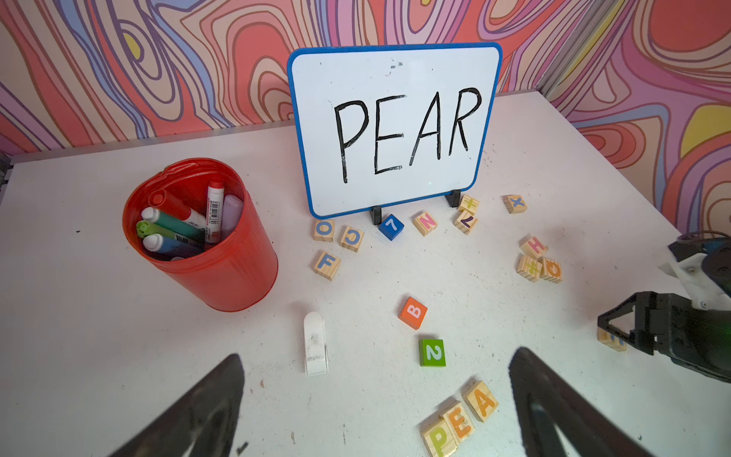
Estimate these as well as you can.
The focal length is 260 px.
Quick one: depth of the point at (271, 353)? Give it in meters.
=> Approximately 0.317 metres
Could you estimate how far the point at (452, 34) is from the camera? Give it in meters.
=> Approximately 0.545 metres
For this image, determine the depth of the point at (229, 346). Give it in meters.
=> Approximately 0.314 metres
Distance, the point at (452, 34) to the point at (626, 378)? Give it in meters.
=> Approximately 0.637 metres
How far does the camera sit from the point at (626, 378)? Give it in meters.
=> Approximately 0.355 metres
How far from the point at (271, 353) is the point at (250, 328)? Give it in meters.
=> Approximately 0.040 metres
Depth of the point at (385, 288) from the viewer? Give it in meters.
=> Approximately 0.376 metres
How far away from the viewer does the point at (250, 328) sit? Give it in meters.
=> Approximately 0.327 metres
